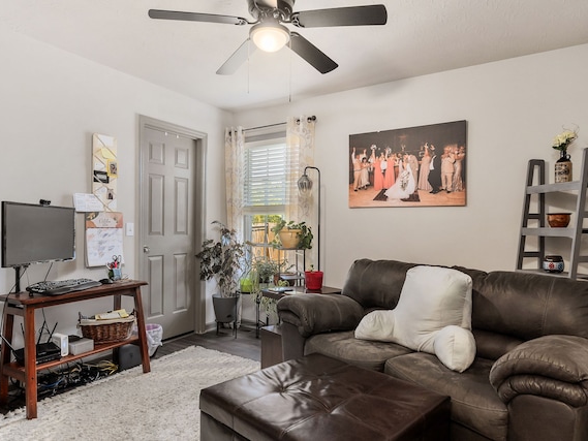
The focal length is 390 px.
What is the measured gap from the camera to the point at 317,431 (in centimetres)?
141

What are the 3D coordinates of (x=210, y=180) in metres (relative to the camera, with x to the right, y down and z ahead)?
(-0.95, -0.46, 4.37)

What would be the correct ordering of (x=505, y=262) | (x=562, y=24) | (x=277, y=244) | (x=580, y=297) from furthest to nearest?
1. (x=277, y=244)
2. (x=505, y=262)
3. (x=562, y=24)
4. (x=580, y=297)

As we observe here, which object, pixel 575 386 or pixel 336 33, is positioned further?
pixel 336 33

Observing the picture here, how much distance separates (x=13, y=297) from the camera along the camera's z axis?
2.43m

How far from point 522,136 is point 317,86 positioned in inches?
70.9

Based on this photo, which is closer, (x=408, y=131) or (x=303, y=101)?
(x=408, y=131)

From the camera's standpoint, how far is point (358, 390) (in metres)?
1.77

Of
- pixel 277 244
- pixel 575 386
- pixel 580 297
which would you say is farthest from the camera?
pixel 277 244

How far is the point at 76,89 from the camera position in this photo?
10.2 feet

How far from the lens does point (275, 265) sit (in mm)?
4198

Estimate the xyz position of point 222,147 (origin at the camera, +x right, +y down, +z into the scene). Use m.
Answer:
(-0.84, -0.86, 4.55)

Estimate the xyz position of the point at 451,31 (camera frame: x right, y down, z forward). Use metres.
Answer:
(1.06, -1.27, 2.63)

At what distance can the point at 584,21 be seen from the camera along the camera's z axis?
8.04 ft

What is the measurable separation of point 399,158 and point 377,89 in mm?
706

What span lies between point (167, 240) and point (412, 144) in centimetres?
258

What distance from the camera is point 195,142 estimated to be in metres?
4.31

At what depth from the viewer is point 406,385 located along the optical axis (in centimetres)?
183

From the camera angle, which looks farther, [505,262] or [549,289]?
[505,262]

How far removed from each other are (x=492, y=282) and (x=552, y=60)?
177 centimetres

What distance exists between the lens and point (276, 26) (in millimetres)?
1929

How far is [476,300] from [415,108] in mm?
1815

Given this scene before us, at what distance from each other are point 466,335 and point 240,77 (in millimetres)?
2749
